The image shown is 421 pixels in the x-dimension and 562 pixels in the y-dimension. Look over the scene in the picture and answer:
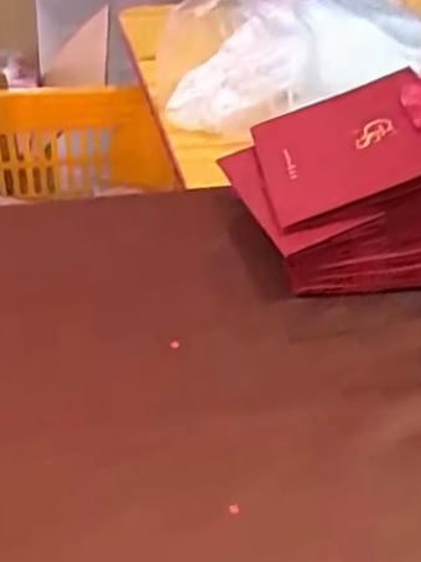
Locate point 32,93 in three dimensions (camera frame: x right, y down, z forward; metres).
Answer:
(-0.238, -0.251, 1.032)

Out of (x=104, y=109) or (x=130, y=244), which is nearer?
(x=130, y=244)

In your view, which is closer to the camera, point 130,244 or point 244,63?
point 130,244

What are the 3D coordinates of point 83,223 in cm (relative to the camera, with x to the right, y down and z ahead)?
(-10.1, -4.6, 60.9)

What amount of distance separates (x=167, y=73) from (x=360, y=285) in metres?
0.467

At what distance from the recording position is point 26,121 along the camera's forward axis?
1.062m

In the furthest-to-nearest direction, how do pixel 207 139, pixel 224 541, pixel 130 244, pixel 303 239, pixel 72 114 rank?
pixel 72 114 > pixel 207 139 > pixel 130 244 > pixel 303 239 > pixel 224 541

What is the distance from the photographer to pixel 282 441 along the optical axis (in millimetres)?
461

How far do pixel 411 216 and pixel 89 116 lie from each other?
0.655 m

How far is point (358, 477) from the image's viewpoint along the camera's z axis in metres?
0.452

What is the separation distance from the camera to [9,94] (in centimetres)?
102.8

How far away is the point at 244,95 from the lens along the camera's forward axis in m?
0.840

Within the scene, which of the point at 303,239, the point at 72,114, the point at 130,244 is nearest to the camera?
the point at 303,239

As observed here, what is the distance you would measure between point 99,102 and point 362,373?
693 mm

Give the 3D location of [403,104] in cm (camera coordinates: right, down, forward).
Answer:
(14.5, -13.3, 58.2)

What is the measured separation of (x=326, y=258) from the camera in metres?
0.551

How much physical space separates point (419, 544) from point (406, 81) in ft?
1.167

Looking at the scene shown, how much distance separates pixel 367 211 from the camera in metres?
0.543

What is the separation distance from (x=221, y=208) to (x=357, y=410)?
8.72 inches

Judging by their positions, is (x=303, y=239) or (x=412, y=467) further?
(x=303, y=239)

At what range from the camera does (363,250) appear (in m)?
0.553

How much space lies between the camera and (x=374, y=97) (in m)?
0.606

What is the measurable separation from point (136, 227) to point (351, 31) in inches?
14.84
